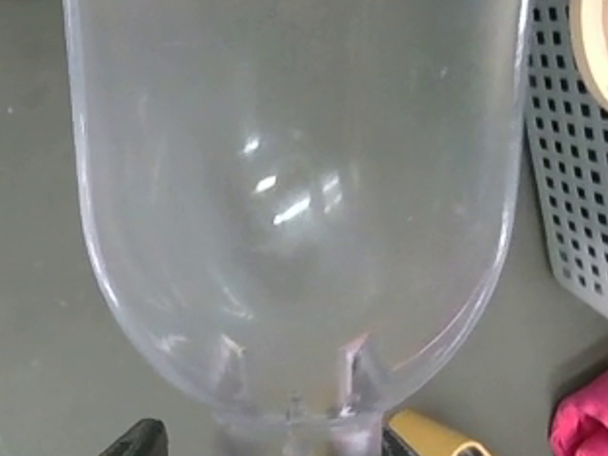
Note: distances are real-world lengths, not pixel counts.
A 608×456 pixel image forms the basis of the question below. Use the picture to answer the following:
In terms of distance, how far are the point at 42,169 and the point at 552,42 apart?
0.228 metres

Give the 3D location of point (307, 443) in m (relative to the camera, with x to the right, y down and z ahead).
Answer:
(0.001, 0.032, 0.112)

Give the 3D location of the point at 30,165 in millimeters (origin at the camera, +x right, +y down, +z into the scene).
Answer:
(-104, -23, 292)

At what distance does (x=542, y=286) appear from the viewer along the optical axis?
0.439 m

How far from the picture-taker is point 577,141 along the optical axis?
1.195 feet

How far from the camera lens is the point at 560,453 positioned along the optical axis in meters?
0.457

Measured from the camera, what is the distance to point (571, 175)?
38.0 cm

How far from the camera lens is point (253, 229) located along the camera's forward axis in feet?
0.368

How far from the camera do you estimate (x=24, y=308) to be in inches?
11.66

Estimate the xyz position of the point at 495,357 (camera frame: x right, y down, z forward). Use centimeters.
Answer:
(10.7, 7.3, 42.8)

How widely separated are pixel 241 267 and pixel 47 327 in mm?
214

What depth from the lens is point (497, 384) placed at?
16.99 inches

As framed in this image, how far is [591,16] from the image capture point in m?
0.272

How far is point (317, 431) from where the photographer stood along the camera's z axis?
11.2 cm

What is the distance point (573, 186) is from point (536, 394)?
136 millimetres

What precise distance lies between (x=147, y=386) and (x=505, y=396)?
0.217m
